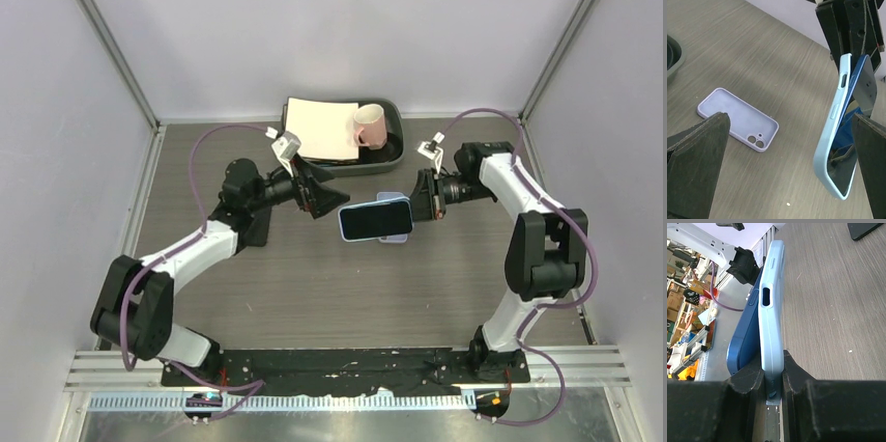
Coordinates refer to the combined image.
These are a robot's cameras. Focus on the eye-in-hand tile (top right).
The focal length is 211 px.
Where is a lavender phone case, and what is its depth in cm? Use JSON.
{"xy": [737, 126], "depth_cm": 39.9}
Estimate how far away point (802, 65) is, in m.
0.607
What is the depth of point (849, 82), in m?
0.217
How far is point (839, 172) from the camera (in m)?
0.193
